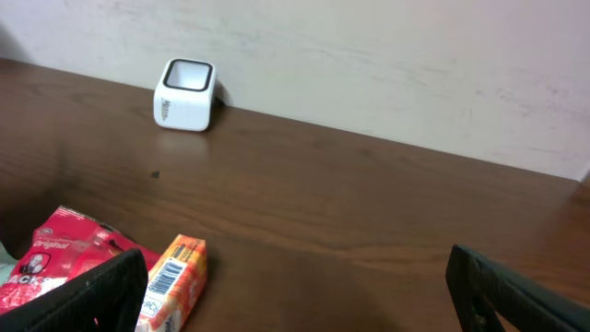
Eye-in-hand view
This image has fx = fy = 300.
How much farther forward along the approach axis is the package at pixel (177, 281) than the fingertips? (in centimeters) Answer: 8.3
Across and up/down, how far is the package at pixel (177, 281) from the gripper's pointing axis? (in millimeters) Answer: left 81; down 90
